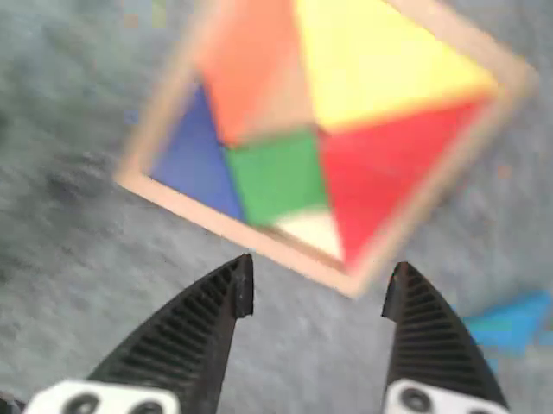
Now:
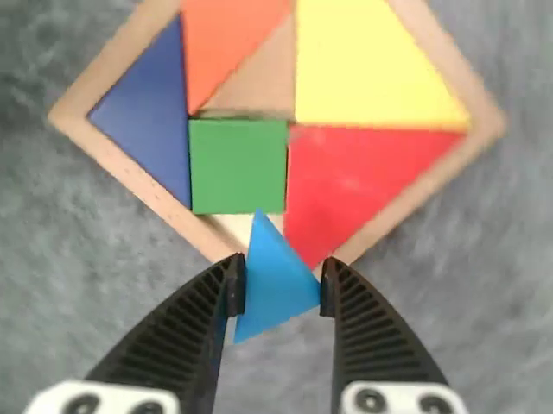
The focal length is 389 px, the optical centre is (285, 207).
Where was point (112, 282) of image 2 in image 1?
hidden
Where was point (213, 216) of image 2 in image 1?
[274, 225]
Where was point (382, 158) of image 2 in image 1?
[411, 137]
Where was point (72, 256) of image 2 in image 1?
[167, 285]
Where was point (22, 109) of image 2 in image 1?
[96, 180]
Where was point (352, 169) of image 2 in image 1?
[385, 155]
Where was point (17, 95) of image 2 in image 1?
[89, 170]
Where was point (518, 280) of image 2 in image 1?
out of view
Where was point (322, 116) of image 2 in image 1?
[344, 116]
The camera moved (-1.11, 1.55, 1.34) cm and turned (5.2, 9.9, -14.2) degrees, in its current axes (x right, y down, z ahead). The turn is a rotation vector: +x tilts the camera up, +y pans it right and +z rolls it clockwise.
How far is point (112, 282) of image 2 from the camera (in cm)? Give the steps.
Same point in image 1: hidden, so can't triangulate
Estimated depth ≈ 16.5 cm
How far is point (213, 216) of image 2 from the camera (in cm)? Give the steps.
Same point in image 1: (274, 225)
Lens distortion: small
Corrected for the turn = (274, 225) rotated by (-5.2, -9.9, 14.2) degrees = (197, 249)
Parallax in y = 249 - 216 = 33 px
Pixels from centre = 249 - 207 = 42 px
Depth = (focal length × move down - pixels from centre × move ahead) / parallax = (389 × 1.55 - 42 × 1.34) / 33 = (602.95 - 56.28) / 33 = 546.67 / 33 = 16.6 cm
